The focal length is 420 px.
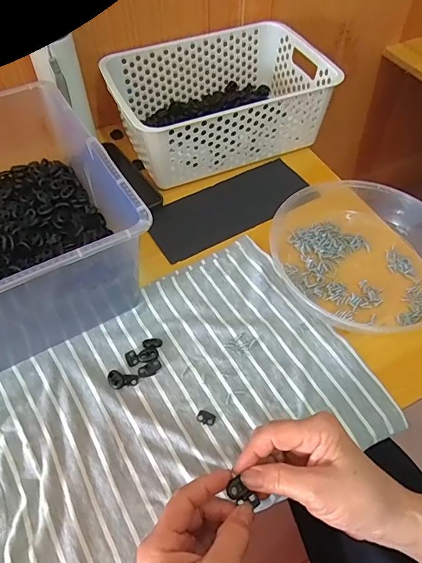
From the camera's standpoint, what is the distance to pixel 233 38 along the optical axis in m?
0.69

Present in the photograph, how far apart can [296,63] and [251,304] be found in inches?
16.83

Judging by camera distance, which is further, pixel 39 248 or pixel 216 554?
pixel 39 248

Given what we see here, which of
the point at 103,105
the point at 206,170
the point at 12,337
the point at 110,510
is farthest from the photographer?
the point at 103,105

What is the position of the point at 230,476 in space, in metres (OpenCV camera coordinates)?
(0.015, 0.153, 0.329)

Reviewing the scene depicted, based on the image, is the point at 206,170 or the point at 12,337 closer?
the point at 12,337

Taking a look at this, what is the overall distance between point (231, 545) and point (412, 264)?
1.308 feet

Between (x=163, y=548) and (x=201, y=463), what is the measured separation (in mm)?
117

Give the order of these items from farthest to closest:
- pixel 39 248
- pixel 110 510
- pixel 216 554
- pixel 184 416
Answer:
pixel 39 248, pixel 184 416, pixel 110 510, pixel 216 554

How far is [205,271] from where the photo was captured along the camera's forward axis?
0.53 m

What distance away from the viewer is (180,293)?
50.8 centimetres

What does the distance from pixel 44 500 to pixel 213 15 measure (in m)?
0.69

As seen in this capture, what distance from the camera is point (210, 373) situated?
44.8 centimetres

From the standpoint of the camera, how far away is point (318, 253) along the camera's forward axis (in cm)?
54.0

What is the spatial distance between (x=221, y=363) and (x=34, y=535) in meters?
0.23

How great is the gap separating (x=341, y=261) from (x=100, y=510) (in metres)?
0.39

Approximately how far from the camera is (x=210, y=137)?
56.8 centimetres

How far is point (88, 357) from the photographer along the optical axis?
0.46 metres

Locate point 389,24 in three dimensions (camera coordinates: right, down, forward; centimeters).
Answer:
(35.9, -51.9, 84.8)

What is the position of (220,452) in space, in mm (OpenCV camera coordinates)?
(9, 163, 401)

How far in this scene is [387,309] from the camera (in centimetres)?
49.5

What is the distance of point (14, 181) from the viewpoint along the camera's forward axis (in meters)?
0.56

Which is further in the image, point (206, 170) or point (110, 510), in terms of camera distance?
point (206, 170)
